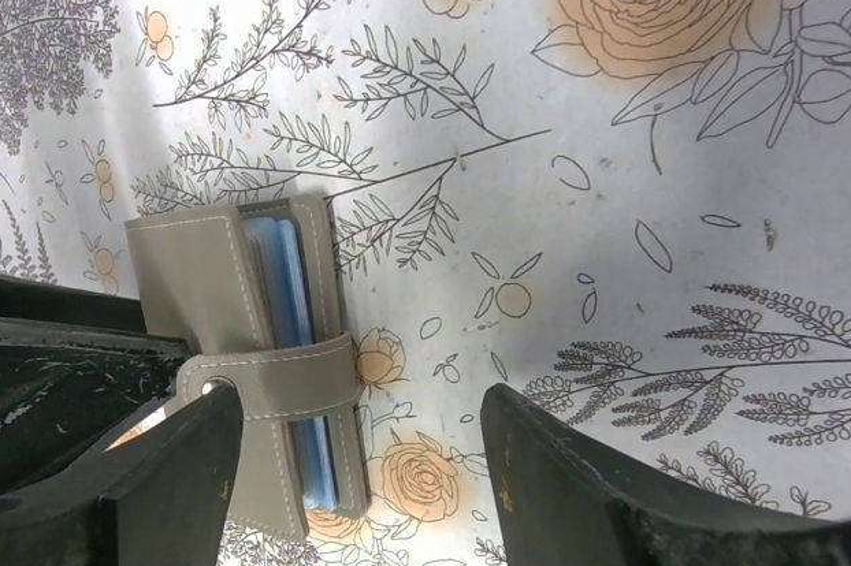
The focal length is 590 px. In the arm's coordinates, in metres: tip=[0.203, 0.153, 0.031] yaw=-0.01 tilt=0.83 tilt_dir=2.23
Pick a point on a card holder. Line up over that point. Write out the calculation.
Card holder: at (203, 305)
Spot straight below the gripper: (416, 367)
Gap right in the image ≈ -0.061 m
Gap up in the image ≈ 0.015 m
Image right, in the arm's axes = (cos(yaw), sin(yaw)) = (cos(-0.01), sin(-0.01)) = (1.000, -0.010)
Image up, in the arm's axes = (-sin(yaw), cos(yaw)) = (0.010, 1.000)
Move = gap right * image right + gap up * image up = -0.061 * (1.000, -0.010) + 0.015 * (0.010, 1.000) = (-0.061, 0.016) m
New position = tip + move = (0.203, 0.153) + (-0.061, 0.016) = (0.142, 0.169) m
Distance to move = sqrt((-0.061)^2 + 0.016^2) = 0.063 m
Lined up already (within 0.02 m)? 0.063 >= 0.02, so no
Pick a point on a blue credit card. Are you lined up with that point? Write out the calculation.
Blue credit card: at (271, 235)
Spot straight below the gripper: (416, 367)
Gap right in the image ≈ -0.043 m
Gap up in the image ≈ 0.037 m
Image right, in the arm's axes = (cos(yaw), sin(yaw)) = (cos(-0.01), sin(-0.01)) = (1.000, -0.010)
Image up, in the arm's axes = (-sin(yaw), cos(yaw)) = (0.010, 1.000)
Move = gap right * image right + gap up * image up = -0.043 * (1.000, -0.010) + 0.037 * (0.010, 1.000) = (-0.043, 0.037) m
New position = tip + move = (0.203, 0.153) + (-0.043, 0.037) = (0.160, 0.190) m
Distance to move = sqrt((-0.043)^2 + 0.037^2) = 0.057 m
Lined up (within 0.02 m)? 0.057 >= 0.02, so no
